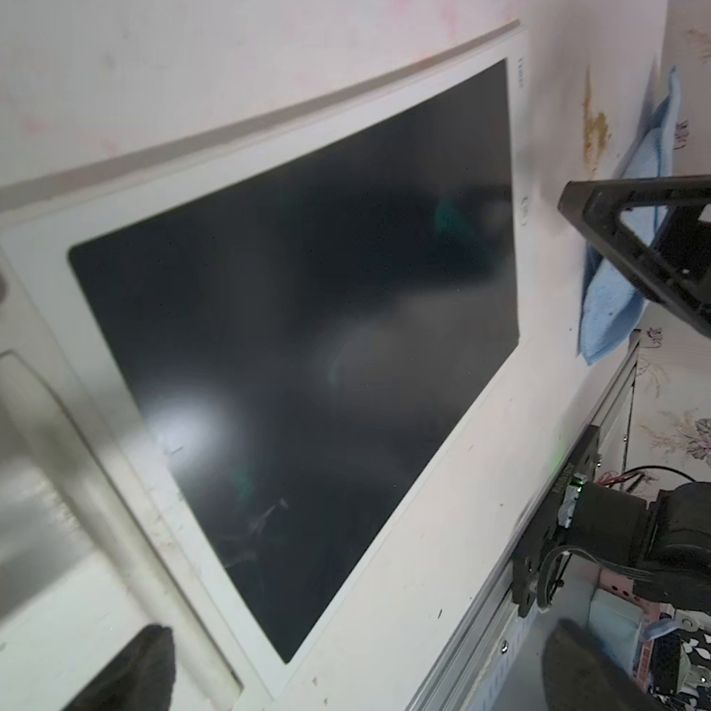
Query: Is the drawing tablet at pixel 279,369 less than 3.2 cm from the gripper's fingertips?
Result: no
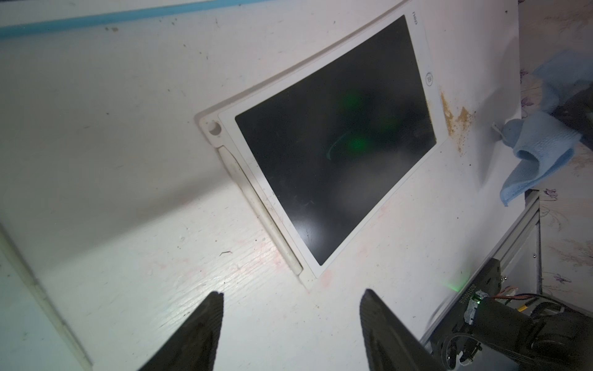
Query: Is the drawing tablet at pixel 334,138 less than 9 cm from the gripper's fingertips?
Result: no
